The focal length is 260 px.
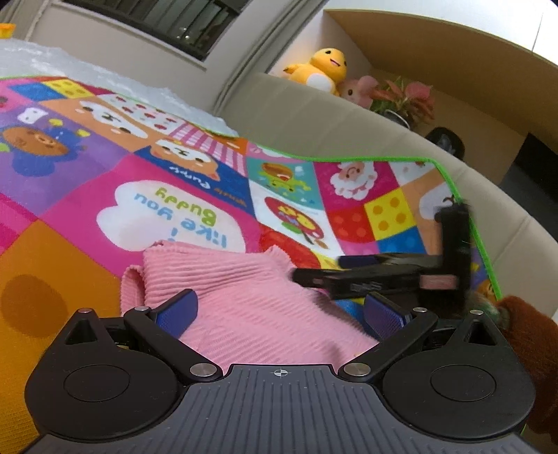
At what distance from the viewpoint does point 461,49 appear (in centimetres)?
64.2

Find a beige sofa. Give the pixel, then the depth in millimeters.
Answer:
(314, 115), 794 millimeters

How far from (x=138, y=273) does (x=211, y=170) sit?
312 mm

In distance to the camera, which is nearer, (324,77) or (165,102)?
(165,102)

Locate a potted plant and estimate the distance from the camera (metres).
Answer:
[404,98], 0.749 metres

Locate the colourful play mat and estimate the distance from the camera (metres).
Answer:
(87, 217), 0.150 metres

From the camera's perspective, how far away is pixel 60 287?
9.6 cm

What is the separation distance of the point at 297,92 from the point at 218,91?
4.095 ft

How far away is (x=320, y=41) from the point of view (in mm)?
1155

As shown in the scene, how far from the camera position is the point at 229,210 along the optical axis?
328mm

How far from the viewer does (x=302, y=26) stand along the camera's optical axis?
113.0cm

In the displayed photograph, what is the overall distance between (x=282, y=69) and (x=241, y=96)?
281mm

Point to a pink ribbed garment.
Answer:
(243, 297)

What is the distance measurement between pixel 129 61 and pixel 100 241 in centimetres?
198.4

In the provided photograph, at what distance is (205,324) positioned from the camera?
133mm

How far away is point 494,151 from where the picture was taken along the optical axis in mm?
801

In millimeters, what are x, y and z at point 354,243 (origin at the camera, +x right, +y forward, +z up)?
(151, 530, -25)

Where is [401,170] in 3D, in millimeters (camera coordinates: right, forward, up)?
(275, 546, 140)

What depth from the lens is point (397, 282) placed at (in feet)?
0.66

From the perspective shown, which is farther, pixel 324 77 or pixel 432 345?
pixel 324 77

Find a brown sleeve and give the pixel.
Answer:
(530, 335)

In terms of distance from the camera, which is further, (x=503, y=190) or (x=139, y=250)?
(x=503, y=190)
